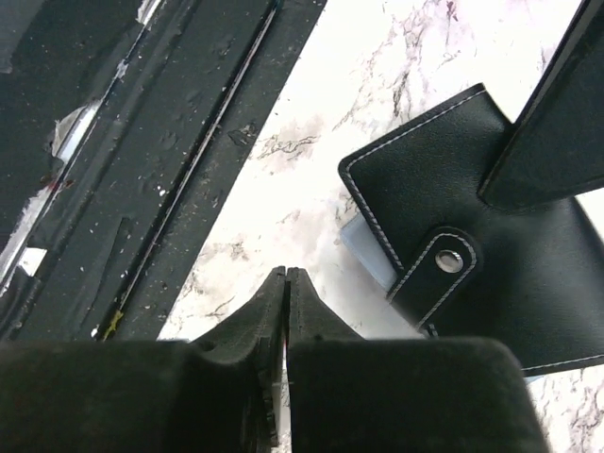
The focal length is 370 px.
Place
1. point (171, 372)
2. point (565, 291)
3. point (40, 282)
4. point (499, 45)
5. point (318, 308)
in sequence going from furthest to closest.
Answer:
1. point (499, 45)
2. point (40, 282)
3. point (565, 291)
4. point (318, 308)
5. point (171, 372)

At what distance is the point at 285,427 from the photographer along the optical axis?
0.062m

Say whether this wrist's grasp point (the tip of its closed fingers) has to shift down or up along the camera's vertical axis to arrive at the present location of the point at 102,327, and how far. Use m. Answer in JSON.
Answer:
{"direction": "down", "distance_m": 0.037}

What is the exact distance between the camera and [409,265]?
14.5 centimetres

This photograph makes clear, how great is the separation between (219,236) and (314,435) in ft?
0.644

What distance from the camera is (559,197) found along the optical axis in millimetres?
116

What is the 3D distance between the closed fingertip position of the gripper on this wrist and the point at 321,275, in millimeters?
71

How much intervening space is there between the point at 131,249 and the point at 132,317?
0.042 m

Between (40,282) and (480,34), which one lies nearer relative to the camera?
(40,282)

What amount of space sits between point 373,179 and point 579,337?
89 mm

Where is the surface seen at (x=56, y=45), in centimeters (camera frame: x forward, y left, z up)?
(22.4, 15.3, 11.3)

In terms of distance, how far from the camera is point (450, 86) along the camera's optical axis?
0.774 ft

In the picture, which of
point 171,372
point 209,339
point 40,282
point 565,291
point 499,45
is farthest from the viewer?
point 499,45

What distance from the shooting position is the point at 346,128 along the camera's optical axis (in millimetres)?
229

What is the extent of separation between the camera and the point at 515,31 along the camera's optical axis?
0.243 metres

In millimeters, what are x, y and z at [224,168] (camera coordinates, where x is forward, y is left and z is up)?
(233, 51, 38)

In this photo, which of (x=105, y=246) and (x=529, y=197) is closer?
(x=529, y=197)

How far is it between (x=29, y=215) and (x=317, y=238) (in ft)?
0.550

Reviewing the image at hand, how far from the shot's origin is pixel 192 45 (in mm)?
232

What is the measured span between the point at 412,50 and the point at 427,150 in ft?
0.461

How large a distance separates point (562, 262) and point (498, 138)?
47mm

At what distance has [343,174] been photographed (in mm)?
143

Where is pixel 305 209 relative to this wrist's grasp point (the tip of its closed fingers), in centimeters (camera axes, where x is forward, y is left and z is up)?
(7.3, -0.6, 3.2)

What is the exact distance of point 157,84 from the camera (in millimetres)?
228

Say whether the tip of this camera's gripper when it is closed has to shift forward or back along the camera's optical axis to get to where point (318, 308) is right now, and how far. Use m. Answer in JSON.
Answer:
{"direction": "back", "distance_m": 0.047}

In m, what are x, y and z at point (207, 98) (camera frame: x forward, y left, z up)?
(0.229, 0.061, 0.081)

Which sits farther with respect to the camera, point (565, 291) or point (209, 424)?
point (565, 291)
